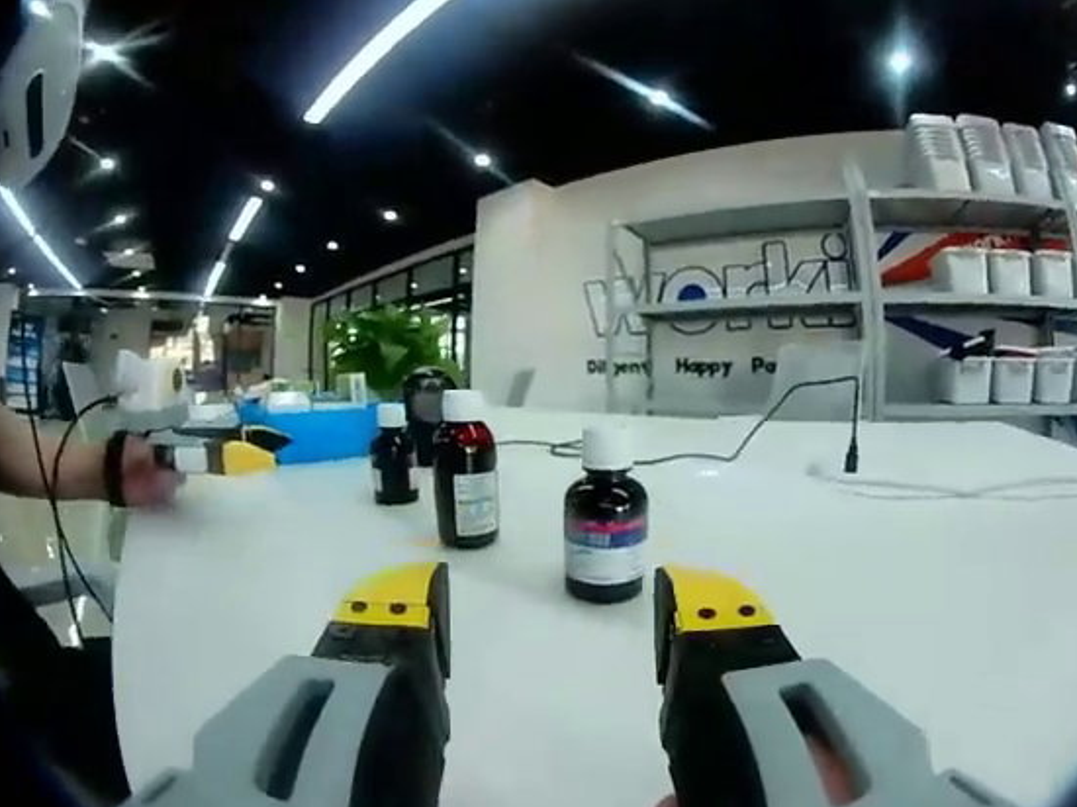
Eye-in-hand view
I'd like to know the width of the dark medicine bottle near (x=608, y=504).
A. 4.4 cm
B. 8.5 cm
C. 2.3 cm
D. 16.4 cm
A. 4.4 cm
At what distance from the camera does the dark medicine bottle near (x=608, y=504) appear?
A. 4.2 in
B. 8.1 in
B. 8.1 in
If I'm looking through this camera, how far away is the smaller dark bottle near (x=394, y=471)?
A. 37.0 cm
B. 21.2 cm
A. 37.0 cm
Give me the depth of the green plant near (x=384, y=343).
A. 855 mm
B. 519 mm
A. 855 mm
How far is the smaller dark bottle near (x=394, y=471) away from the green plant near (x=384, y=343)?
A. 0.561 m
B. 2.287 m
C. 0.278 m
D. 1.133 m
A. 0.561 m
